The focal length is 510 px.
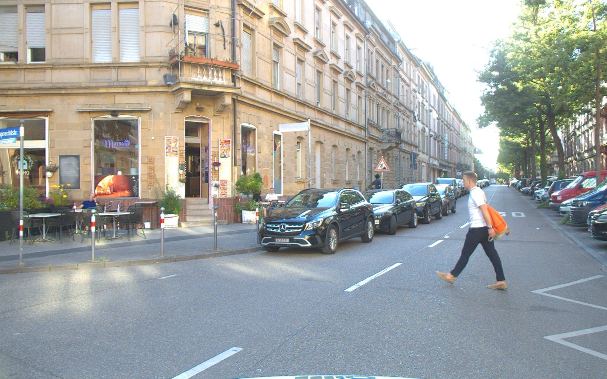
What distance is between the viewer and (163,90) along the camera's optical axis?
17831 mm

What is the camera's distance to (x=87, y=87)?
17967mm

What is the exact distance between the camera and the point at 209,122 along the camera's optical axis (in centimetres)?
1909

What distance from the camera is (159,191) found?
18.0m

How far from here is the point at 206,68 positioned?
1787cm

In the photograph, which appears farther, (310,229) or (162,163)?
(162,163)

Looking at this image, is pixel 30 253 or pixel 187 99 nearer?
pixel 30 253

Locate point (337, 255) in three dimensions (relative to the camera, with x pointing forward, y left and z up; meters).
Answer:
(11.71, -0.66, -1.51)

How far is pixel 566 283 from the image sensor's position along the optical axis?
812cm

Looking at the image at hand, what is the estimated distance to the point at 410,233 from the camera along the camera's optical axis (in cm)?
1676

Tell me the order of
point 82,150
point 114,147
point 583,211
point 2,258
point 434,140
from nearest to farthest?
point 2,258 → point 583,211 → point 82,150 → point 114,147 → point 434,140

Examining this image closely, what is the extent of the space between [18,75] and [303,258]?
13.5 m

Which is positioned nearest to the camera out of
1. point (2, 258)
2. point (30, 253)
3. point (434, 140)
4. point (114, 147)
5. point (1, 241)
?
point (2, 258)

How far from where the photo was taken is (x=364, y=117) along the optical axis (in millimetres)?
38128

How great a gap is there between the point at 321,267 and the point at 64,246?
7541 mm

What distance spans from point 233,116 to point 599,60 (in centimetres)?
1399

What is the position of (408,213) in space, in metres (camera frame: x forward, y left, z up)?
(18.14, -3.55, -0.94)

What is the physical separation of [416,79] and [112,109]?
47.3 m

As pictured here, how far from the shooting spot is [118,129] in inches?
832

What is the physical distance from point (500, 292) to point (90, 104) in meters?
15.7

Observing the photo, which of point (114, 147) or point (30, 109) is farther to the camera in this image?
point (114, 147)

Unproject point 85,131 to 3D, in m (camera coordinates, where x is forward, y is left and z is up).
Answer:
(18.17, 7.93, 1.85)

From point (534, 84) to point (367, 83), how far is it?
11.6 metres
